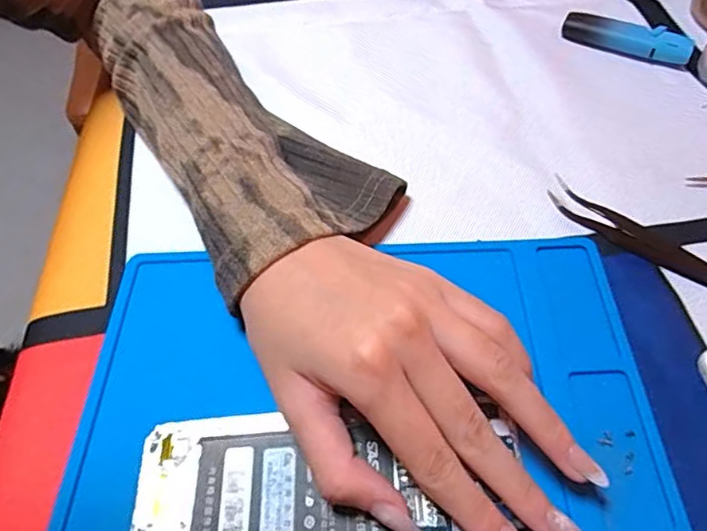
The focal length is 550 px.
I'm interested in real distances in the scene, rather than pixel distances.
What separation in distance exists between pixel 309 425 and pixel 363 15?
0.984 feet

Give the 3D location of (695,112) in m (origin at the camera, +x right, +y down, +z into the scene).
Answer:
(0.208, -0.094, 0.318)

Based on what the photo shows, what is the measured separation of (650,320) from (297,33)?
288 mm

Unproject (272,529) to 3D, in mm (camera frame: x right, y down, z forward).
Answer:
(-27, 91, 208)

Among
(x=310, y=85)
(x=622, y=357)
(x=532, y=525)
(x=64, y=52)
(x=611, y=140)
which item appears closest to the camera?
(x=532, y=525)

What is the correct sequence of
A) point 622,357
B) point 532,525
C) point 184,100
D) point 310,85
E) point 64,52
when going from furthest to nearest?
point 64,52
point 310,85
point 184,100
point 622,357
point 532,525

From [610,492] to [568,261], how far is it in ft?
0.331

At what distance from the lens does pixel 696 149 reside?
0.974 feet

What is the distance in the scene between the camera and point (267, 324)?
22.0cm

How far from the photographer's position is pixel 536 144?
310 mm

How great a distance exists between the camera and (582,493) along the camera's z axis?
210 mm

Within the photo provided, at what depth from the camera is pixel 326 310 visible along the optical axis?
0.202m

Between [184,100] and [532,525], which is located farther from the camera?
[184,100]

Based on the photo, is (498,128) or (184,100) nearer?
(184,100)

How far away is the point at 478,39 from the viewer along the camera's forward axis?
368 millimetres

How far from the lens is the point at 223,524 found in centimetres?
20.9

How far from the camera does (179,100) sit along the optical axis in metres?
0.271

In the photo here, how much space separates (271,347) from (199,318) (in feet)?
0.188

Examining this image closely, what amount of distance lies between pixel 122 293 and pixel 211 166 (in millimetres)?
74

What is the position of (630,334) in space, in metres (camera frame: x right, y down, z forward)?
(0.124, 0.030, 0.243)

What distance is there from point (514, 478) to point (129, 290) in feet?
0.613

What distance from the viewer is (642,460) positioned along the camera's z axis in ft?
0.706

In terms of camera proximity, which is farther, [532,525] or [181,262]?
[181,262]
